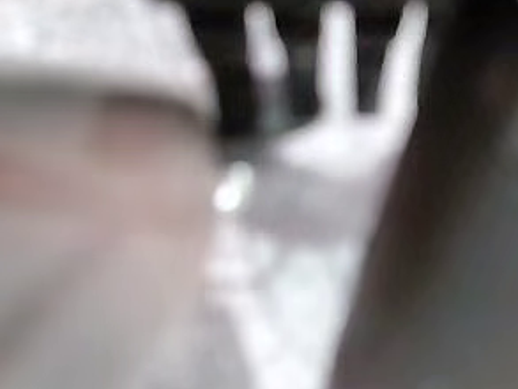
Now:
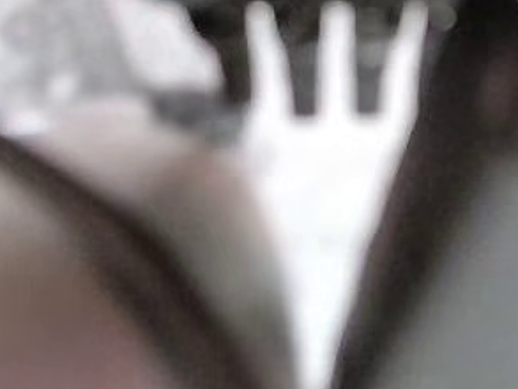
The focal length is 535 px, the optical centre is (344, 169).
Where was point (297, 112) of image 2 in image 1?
on the gripper
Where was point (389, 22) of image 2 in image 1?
on the gripper
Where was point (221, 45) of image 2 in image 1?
on the gripper
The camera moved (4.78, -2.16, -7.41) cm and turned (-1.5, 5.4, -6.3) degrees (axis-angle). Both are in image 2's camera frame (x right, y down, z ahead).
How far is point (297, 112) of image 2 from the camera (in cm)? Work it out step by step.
Same point in image 1: it moves with the camera, so can't triangulate
Depth ≈ 14.8 cm
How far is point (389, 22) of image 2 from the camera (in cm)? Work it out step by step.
Same point in image 1: it moves with the camera, so can't triangulate
Depth ≈ 9.6 cm
